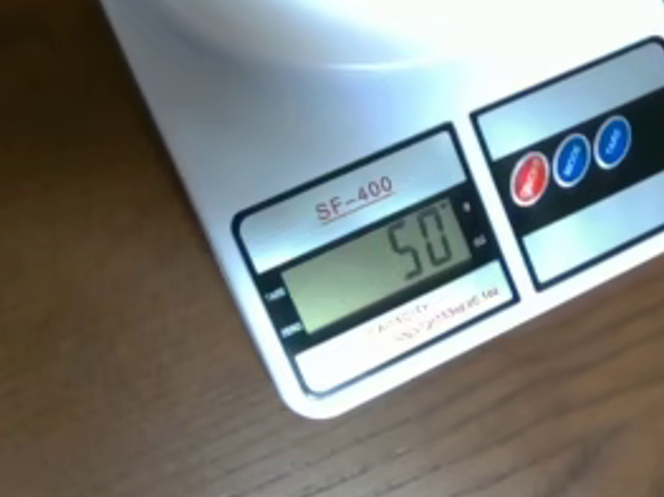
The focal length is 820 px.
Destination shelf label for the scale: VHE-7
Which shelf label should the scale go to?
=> The scale should go to the shelf labelled VHE-7.
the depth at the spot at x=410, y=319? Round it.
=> 23 cm
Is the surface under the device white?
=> No, the surface is brown and looks like wood.
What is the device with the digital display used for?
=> Weighing things
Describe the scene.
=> A silver digital scale sits at an angle on a brown wood-grain surface. Its front has a lit display panel and a separate panel with one red button and two blue ones.
